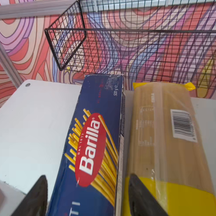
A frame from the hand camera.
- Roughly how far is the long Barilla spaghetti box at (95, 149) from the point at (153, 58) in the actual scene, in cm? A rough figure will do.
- about 35 cm
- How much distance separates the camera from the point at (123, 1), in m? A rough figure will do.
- about 0.31 m
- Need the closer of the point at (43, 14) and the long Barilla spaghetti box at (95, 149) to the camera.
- the long Barilla spaghetti box at (95, 149)
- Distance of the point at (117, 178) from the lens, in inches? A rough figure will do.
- about 6 in
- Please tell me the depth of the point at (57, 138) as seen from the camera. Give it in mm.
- about 228 mm
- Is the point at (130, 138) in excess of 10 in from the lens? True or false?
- false
